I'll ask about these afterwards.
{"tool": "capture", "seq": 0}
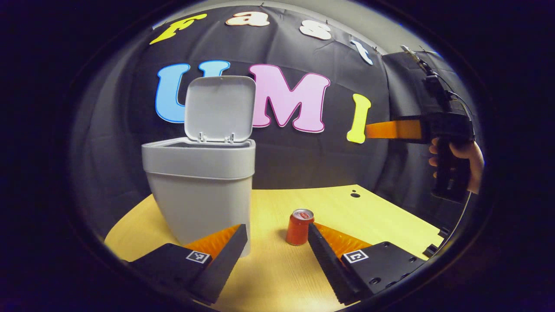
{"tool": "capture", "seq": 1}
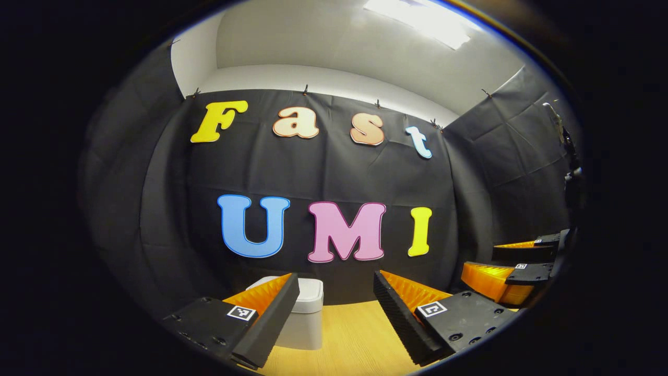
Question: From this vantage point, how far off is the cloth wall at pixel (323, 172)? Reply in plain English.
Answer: The camera is 763 mm from the cloth wall at pixel (323, 172).

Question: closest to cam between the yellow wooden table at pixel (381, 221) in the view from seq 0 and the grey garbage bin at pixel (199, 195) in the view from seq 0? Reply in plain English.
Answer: Closer: the grey garbage bin

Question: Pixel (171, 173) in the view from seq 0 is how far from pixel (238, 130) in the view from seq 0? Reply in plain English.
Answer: 237 mm or so.

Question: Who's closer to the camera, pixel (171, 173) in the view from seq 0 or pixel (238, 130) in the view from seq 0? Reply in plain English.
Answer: That would be pixel (171, 173) in the view from seq 0.

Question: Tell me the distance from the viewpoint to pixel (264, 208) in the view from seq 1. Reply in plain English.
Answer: It's roughly 676 mm from the lens.

